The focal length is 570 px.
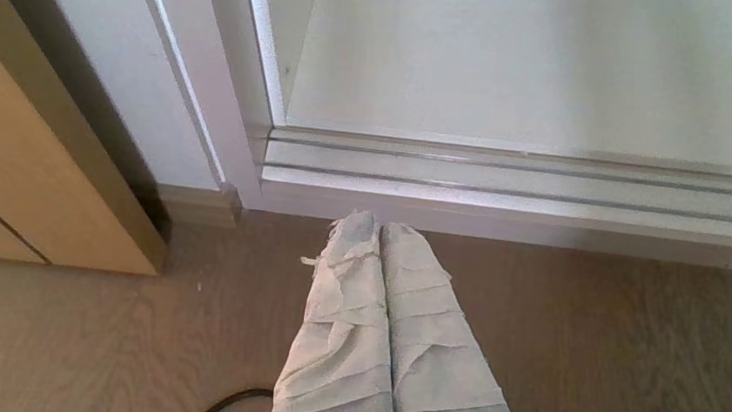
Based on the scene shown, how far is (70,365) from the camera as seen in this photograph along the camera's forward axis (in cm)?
69.7

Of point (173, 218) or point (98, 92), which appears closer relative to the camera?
point (98, 92)

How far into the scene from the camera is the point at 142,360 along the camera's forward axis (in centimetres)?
70.5

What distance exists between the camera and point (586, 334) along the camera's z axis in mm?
765

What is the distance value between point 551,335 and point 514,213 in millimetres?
169

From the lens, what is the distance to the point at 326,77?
86.5 centimetres

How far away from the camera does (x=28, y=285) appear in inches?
29.55

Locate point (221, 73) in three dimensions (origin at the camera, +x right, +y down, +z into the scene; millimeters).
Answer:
(-148, -134, 580)

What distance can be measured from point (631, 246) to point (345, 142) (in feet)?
1.388

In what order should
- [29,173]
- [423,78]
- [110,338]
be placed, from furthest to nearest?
1. [423,78]
2. [110,338]
3. [29,173]

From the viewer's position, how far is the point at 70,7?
1.622 ft

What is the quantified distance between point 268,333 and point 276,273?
3.50 inches

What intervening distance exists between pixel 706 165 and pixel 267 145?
23.80 inches

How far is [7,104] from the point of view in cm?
43.9

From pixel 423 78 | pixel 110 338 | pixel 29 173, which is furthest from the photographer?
pixel 423 78

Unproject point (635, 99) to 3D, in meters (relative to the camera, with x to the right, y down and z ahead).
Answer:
(0.387, -0.152, 0.867)

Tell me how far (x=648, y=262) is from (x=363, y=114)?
45.5cm

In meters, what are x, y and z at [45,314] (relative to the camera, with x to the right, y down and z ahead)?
(-0.438, 0.147, 0.731)

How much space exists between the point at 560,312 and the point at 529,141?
9.46 inches

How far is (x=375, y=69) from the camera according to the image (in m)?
0.879

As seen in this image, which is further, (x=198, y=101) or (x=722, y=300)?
(x=722, y=300)

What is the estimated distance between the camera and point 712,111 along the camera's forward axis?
0.858 m
